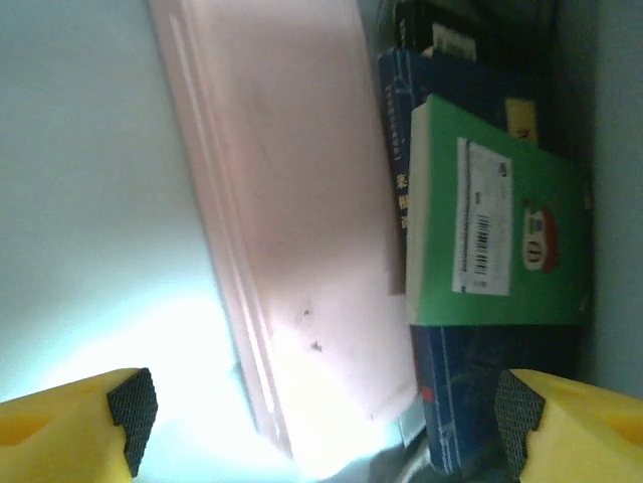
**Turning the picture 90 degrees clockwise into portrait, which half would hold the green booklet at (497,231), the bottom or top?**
bottom

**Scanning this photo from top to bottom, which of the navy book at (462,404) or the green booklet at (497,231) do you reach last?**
the navy book

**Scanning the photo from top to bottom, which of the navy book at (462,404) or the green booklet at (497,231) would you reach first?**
the green booklet

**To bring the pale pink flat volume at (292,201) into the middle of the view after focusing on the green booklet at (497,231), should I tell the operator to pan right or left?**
left

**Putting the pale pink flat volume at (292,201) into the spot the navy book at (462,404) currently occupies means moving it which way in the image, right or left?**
right

